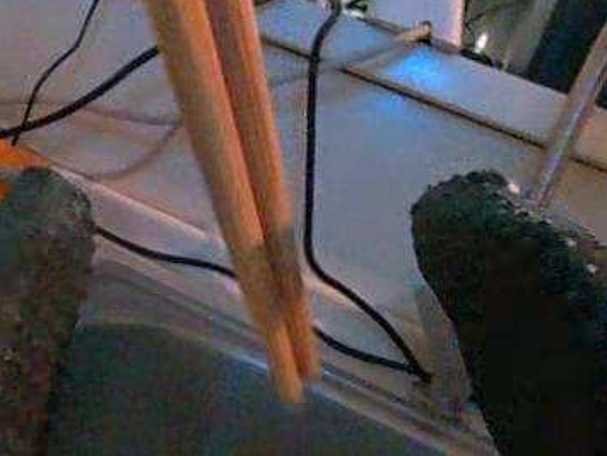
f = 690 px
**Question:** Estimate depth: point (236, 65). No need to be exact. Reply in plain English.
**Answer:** Roughly 0.09 m from the viewpoint.

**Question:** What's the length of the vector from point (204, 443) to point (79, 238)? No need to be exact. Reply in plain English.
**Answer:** 0.37 m or so.

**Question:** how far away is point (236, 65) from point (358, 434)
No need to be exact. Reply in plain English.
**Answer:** Estimated: 0.38 m.

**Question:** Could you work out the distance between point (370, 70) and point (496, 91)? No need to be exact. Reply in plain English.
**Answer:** The distance is about 0.09 m.

